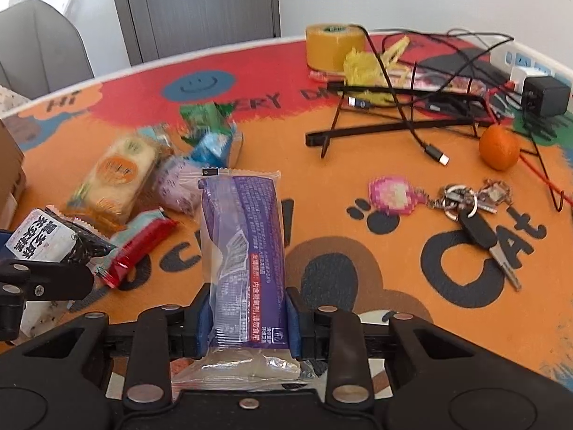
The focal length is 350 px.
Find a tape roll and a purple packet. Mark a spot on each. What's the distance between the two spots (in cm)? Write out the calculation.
Tape roll: at (328, 41), depth ≈ 40.1 cm
Purple packet: at (240, 206), depth ≈ 14.0 cm
Difference in the image plane ≈ 23.5 cm
Depth difference = 40.1 - 14.0 = 26.1 cm
Total distance = sqrt(difference in the image plane^2 + depth difference^2) = sqrt(23.5^2 + 26.1^2) = 35.1 cm
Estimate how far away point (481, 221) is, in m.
0.224
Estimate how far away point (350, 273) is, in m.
0.219
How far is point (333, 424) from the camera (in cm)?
4.9
